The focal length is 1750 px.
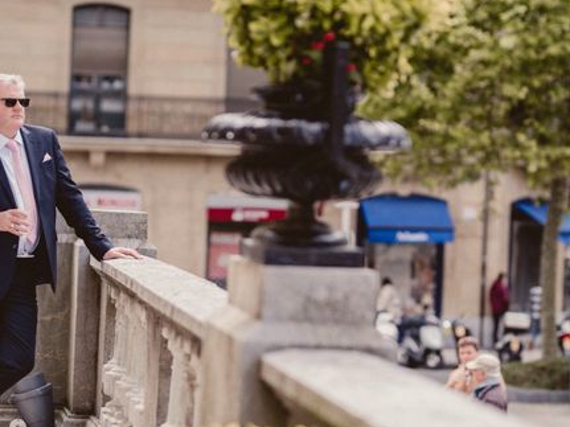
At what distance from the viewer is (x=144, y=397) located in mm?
7032

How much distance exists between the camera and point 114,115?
36.9 meters

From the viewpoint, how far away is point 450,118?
29818mm

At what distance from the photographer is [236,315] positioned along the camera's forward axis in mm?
5369

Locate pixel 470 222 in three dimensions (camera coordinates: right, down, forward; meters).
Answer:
(4.12, 0.21, 38.87)

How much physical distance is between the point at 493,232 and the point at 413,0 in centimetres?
3417

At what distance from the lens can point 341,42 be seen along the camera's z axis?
4944 mm

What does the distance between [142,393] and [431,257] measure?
31.4m

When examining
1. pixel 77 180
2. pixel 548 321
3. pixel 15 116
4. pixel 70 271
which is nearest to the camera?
pixel 15 116

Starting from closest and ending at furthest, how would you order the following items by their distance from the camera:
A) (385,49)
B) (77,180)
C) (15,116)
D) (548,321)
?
(385,49) → (15,116) → (548,321) → (77,180)

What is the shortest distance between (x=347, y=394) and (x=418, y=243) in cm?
3425

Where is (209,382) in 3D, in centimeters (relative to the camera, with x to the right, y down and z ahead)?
(-24, 53, 547)

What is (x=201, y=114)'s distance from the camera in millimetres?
37026

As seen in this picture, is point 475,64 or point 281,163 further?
point 475,64

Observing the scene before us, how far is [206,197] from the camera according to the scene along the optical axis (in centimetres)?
3710

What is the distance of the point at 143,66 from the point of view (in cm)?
3692

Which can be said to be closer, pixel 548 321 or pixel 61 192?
pixel 61 192

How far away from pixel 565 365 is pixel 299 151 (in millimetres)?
24393

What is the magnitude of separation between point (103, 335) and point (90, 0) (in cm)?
2839

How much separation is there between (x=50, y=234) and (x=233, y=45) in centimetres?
268

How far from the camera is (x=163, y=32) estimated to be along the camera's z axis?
121ft

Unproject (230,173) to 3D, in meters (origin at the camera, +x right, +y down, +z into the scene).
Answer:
(-0.16, -0.12, 5.26)

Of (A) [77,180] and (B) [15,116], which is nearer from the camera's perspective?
(B) [15,116]
